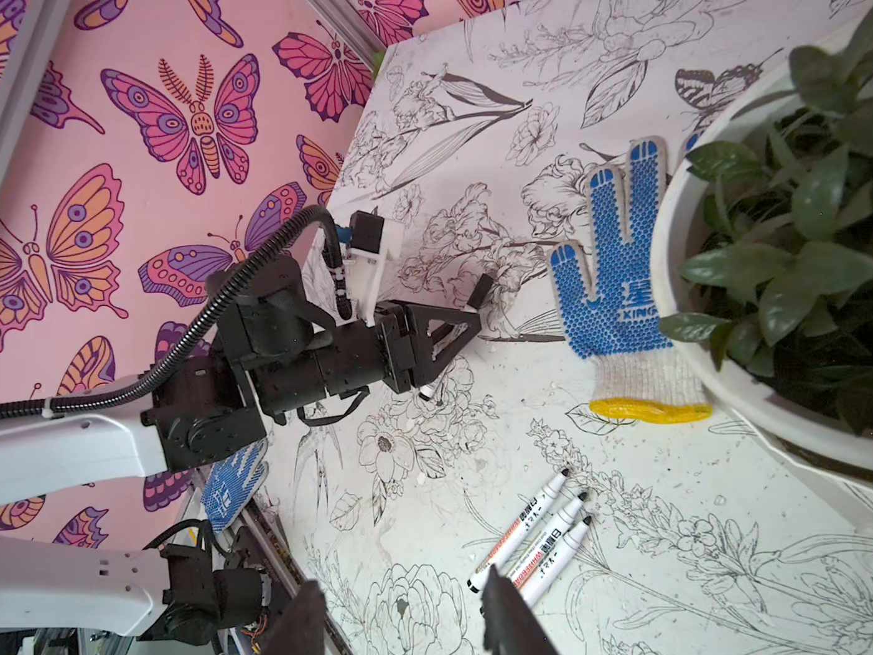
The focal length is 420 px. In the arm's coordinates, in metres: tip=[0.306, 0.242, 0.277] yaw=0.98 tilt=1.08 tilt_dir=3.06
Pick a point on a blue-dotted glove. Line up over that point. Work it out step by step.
Blue-dotted glove: at (648, 387)
Going straight down, the gripper lands at: (672, 572)
Error right in the image ≈ 0.014 m, ignoring height (the point only appears left of the landing spot because of the viewpoint)
Error up in the image ≈ 0.113 m
Image right, in the arm's axes = (cos(yaw), sin(yaw)) = (cos(0.98), sin(0.98)) = (0.557, 0.830)
Image up, in the arm's axes = (-sin(yaw), cos(yaw)) = (-0.830, 0.557)
Move = error right * image right + error up * image up = 0.014 * (0.557, 0.830) + 0.113 * (-0.830, 0.557) = (-0.086, 0.075) m
Target = tip + move = (0.306, 0.242) + (-0.086, 0.075) = (0.220, 0.317) m
Distance to move = sqrt((-0.086)^2 + 0.075^2) = 0.114 m
Lined up before the move (within 0.02 m)? 0.114 >= 0.02, so no
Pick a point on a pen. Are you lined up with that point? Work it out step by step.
Pen: at (532, 515)
Going straight down, the gripper lands at: (672, 572)
Error right in the image ≈ -0.086 m
Error up in the image ≈ 0.037 m
Image right, in the arm's axes = (cos(yaw), sin(yaw)) = (cos(0.98), sin(0.98)) = (0.557, 0.830)
Image up, in the arm's axes = (-sin(yaw), cos(yaw)) = (-0.830, 0.557)
Move = error right * image right + error up * image up = -0.086 * (0.557, 0.830) + 0.037 * (-0.830, 0.557) = (-0.079, -0.051) m
Target = tip + move = (0.306, 0.242) + (-0.079, -0.051) = (0.227, 0.191) m
Distance to move = sqrt((-0.079)^2 + (-0.051)^2) = 0.094 m
Lined up (within 0.02 m)? 0.094 >= 0.02, so no
